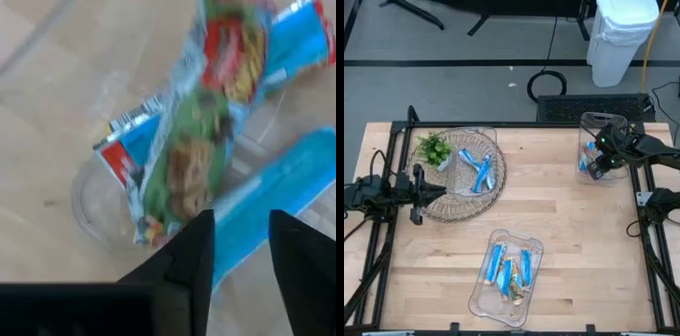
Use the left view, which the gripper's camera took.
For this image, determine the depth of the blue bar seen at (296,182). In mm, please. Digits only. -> 133
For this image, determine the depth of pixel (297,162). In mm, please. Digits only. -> 139
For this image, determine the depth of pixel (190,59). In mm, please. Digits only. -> 137
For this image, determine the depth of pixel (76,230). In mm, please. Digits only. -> 177
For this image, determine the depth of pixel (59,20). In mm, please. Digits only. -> 178
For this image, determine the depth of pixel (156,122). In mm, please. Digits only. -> 153
